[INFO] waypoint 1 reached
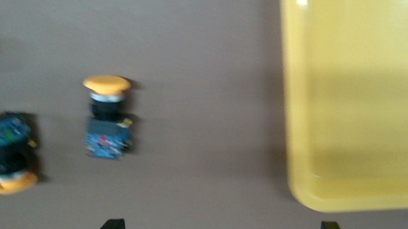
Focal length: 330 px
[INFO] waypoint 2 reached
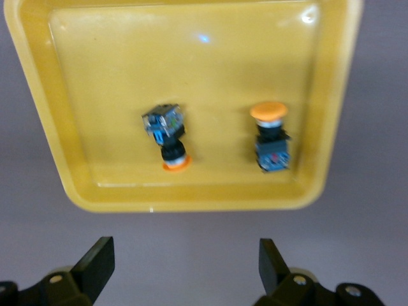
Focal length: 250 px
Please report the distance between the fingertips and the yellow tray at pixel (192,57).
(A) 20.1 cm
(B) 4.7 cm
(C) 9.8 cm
(A) 20.1 cm
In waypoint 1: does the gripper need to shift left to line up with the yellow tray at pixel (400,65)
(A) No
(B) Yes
(A) No
